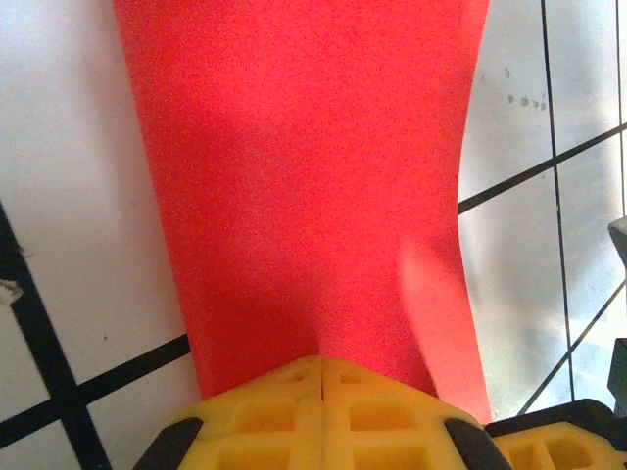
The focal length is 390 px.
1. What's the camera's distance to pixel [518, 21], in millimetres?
Looks like 150 millimetres.
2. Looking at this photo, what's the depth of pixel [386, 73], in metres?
Close to 0.100 metres.
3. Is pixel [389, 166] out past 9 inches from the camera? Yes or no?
No
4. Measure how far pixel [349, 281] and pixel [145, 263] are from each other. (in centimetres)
Looks like 4.9 centimetres.
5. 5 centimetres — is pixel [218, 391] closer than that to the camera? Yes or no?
No
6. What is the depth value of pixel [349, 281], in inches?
3.8 inches, roughly.
